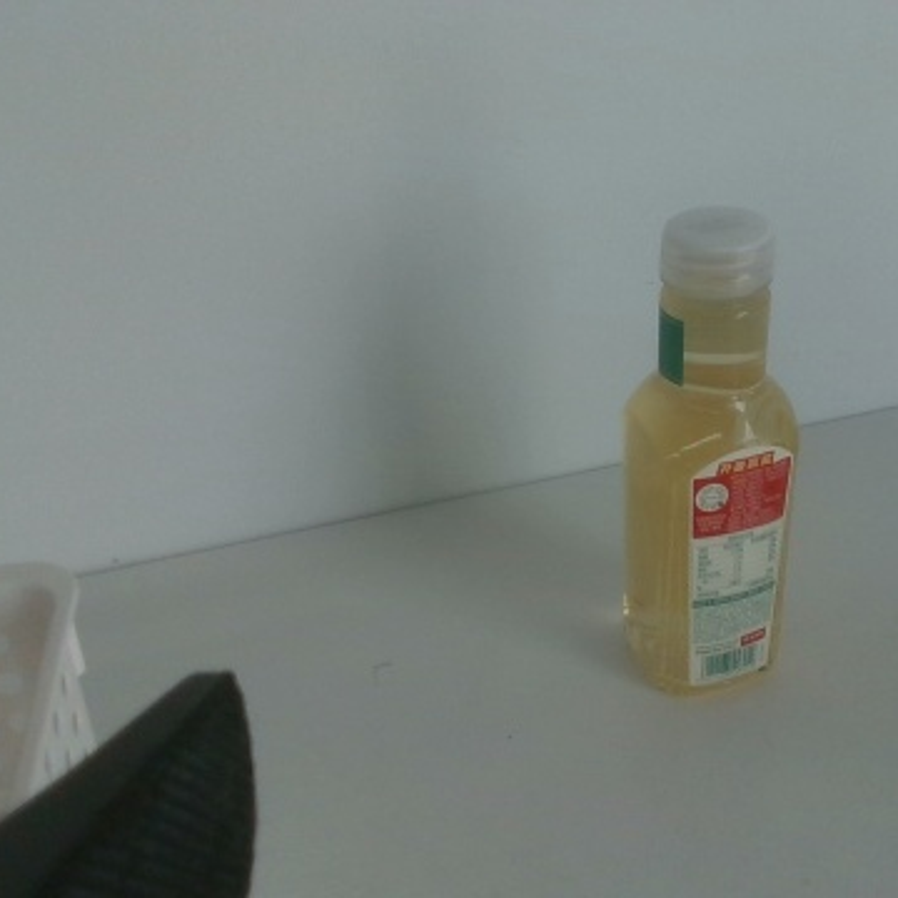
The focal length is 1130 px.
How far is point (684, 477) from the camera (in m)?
0.401
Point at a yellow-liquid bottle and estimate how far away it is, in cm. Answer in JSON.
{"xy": [709, 420], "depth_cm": 39.9}
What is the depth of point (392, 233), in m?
0.518
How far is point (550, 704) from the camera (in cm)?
47.7
